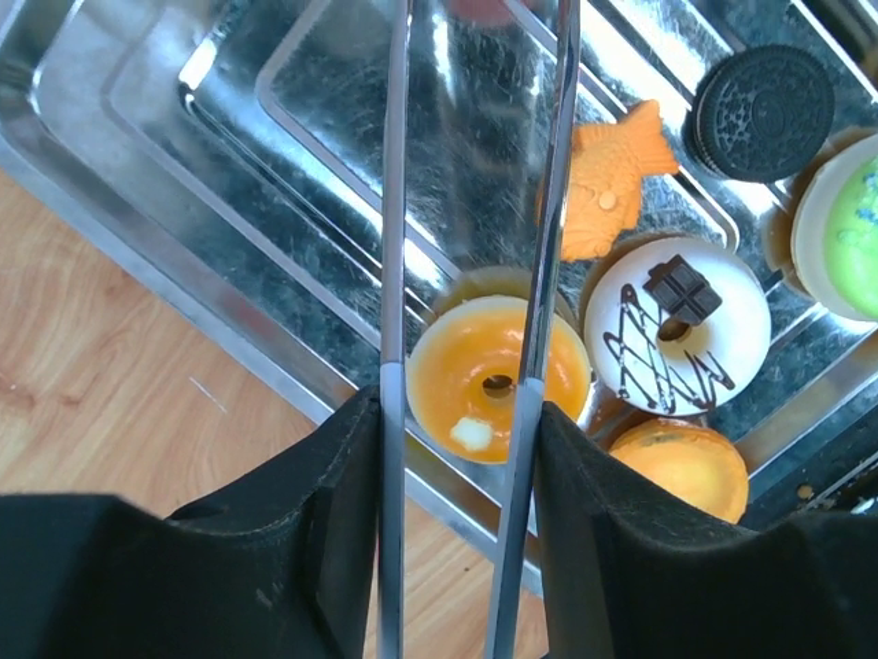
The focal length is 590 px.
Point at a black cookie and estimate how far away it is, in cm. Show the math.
Pixel: (762, 94)
Opposite edges: (749, 181), (770, 44)
Size in pixels = √((770 − 749)² + (181 − 44)²) = 139 px
True size ≈ 4.5 cm
Depth = focal length × true size / size in pixels = 590 × 4.5 / 139 = 19.1 cm
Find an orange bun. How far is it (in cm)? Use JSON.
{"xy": [682, 467], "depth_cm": 23.1}
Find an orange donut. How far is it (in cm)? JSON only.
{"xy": [497, 379], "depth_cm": 22.7}
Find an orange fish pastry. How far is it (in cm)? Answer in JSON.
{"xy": [607, 179], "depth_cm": 20.9}
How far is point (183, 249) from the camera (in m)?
0.241
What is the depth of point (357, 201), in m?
0.233
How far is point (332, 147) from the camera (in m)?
0.226
